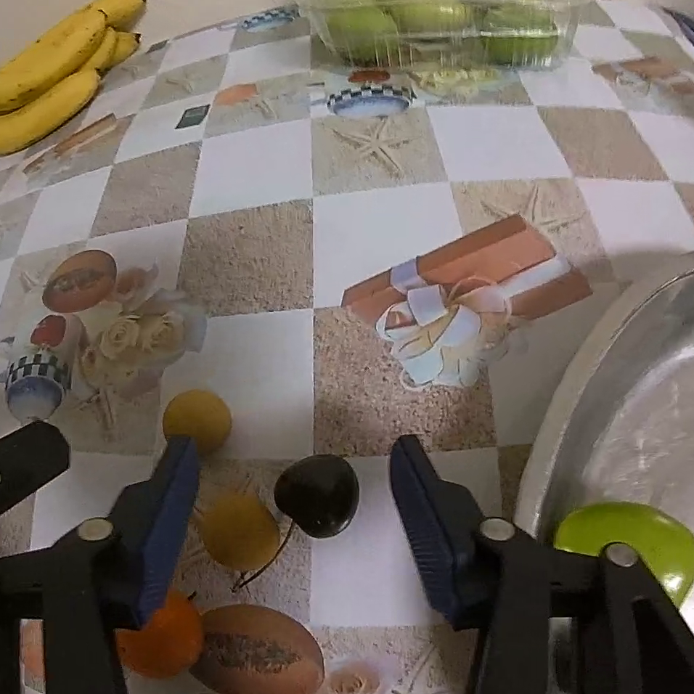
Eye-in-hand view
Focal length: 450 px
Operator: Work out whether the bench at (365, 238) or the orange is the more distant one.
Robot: I'd go with the bench.
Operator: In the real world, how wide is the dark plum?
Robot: 2.7 cm
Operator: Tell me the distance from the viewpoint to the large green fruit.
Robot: I'd estimate 9.1 cm.
